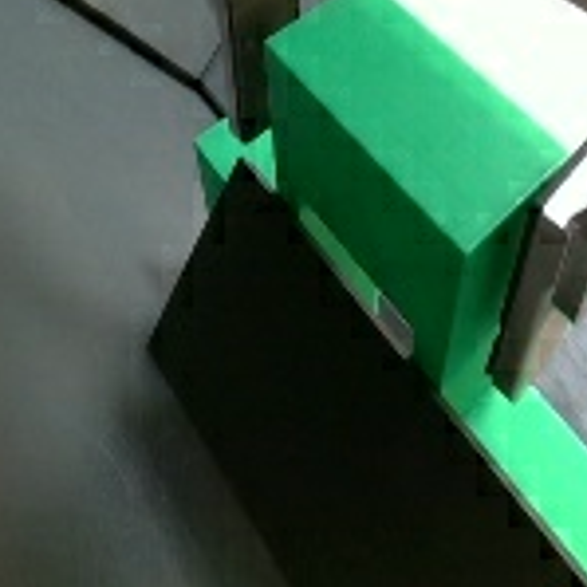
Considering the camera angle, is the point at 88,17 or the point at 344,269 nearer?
the point at 344,269

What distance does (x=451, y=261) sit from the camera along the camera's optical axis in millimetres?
111

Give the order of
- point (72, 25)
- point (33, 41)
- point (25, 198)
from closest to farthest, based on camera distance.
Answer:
1. point (25, 198)
2. point (33, 41)
3. point (72, 25)

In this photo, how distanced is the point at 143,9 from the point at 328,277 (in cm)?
36.3

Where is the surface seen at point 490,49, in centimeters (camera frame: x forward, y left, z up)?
(55.8, -17.9, 16.6)

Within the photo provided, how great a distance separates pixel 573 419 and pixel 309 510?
0.869ft

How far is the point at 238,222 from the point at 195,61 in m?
0.366

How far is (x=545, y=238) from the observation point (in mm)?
137

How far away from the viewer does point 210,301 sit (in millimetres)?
165

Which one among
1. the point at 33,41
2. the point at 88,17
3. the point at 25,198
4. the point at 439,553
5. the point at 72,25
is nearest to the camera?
the point at 439,553

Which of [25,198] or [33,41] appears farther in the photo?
[33,41]

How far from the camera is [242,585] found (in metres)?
0.132

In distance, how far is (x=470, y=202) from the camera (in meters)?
0.113

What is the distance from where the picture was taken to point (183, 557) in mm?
126

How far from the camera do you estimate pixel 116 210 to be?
9.08 inches

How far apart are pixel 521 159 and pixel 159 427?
95 mm

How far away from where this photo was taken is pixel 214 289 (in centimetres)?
16.5

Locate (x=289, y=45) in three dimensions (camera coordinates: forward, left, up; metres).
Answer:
(0.138, 0.001, 0.041)

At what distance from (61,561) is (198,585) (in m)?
0.028

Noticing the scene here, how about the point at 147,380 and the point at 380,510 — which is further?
the point at 147,380

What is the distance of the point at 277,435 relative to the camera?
0.149 m

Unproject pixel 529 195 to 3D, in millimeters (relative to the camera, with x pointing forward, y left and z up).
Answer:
(113, -44, 14)

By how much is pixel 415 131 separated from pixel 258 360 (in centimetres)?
5.9
